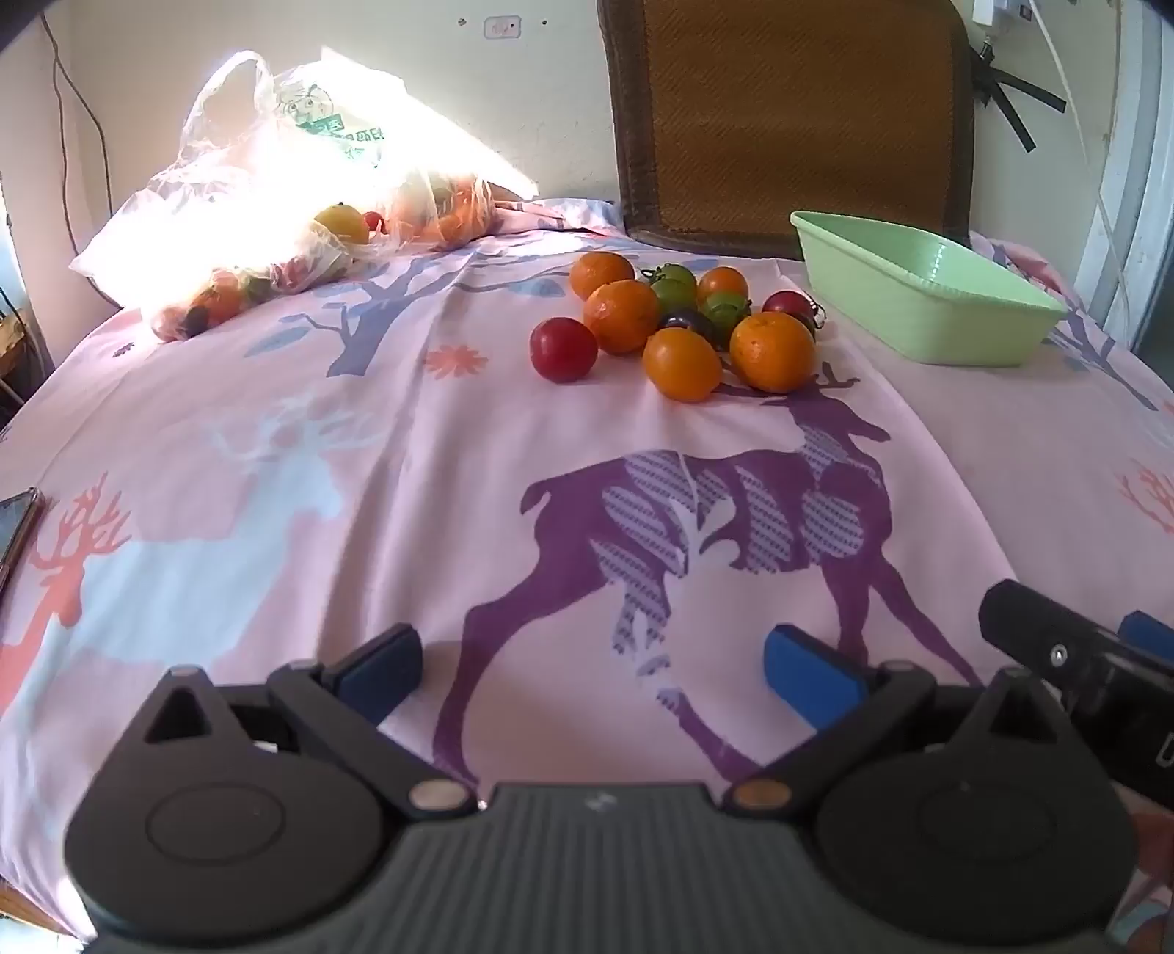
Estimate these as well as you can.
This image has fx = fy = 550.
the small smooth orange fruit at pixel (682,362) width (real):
3 centimetres
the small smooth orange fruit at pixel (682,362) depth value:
22 centimetres
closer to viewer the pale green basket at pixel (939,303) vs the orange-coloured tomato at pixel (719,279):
the pale green basket
